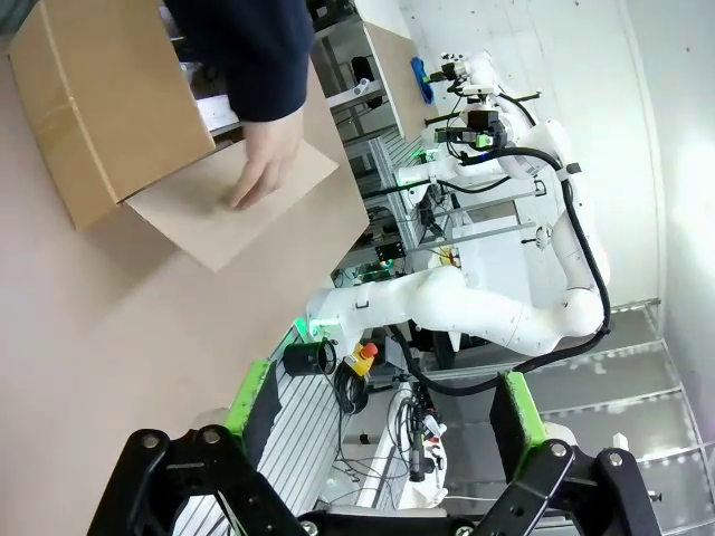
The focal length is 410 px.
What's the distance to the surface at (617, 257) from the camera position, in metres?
3.02
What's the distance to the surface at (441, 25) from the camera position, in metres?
2.69
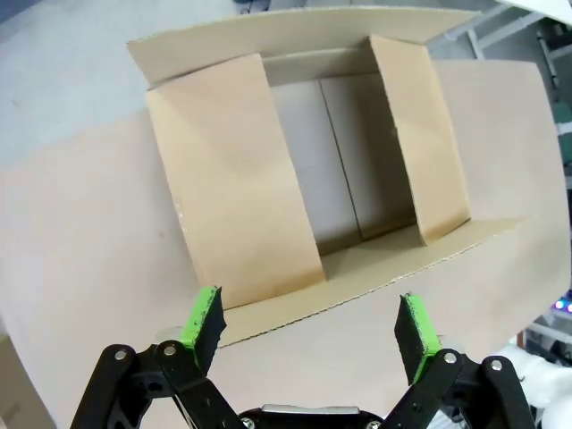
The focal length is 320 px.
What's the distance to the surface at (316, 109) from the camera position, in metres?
0.44
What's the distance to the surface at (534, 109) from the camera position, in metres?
0.55
